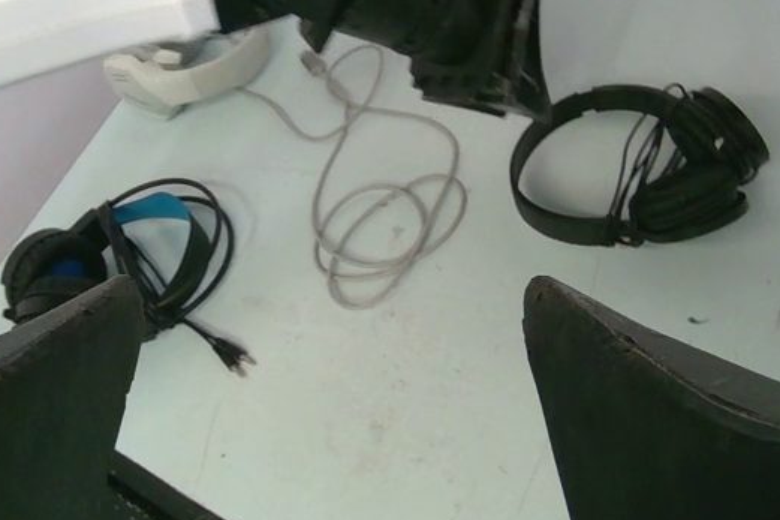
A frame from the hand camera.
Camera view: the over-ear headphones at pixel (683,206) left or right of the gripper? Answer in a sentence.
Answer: From the hand's current position, the over-ear headphones at pixel (683,206) is to the right.
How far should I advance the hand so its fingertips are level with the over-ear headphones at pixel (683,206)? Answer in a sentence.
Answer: The along-axis distance from the fingertips to the over-ear headphones at pixel (683,206) works out to 18.2 centimetres.
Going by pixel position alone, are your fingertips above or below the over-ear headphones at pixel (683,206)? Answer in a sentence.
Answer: The fingertips appear below the over-ear headphones at pixel (683,206) in the photo.
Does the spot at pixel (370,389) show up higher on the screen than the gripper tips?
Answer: No.
